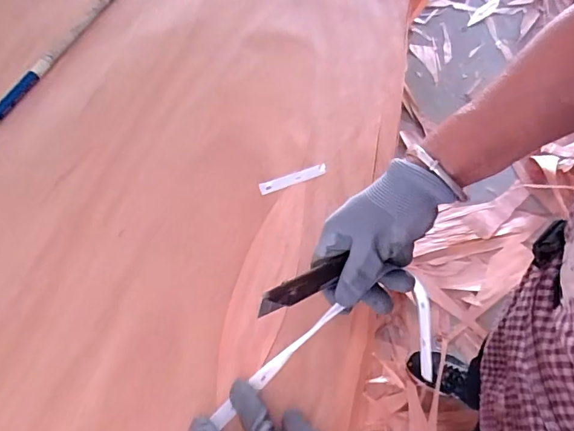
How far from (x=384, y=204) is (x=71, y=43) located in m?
0.493

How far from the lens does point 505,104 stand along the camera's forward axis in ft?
0.993

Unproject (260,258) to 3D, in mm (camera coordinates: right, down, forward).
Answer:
(-26, 42, 430)

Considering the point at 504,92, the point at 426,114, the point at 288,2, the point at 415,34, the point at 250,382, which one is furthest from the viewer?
the point at 415,34

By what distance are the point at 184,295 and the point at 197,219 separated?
0.080 m

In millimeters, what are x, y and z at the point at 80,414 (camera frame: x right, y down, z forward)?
(-171, 166, 374)

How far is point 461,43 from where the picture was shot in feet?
5.493

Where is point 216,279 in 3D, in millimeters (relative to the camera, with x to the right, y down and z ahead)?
(-67, 61, 422)

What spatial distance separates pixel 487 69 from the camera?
158.2 cm

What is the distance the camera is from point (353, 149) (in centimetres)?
48.7

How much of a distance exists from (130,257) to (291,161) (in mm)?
192

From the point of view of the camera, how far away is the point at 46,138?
519 millimetres

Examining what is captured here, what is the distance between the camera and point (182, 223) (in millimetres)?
451

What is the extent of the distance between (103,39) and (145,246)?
0.309m

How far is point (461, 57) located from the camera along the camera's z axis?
5.397ft

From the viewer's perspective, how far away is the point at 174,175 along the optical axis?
47.9cm

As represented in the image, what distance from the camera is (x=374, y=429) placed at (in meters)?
1.048

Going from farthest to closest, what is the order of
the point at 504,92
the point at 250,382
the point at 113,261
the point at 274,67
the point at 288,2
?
the point at 288,2
the point at 274,67
the point at 113,261
the point at 250,382
the point at 504,92

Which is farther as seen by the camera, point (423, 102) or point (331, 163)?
point (423, 102)

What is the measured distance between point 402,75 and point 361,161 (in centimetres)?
14.9

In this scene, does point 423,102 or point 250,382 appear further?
point 423,102

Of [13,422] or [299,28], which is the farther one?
[299,28]

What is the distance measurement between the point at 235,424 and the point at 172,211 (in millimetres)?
215
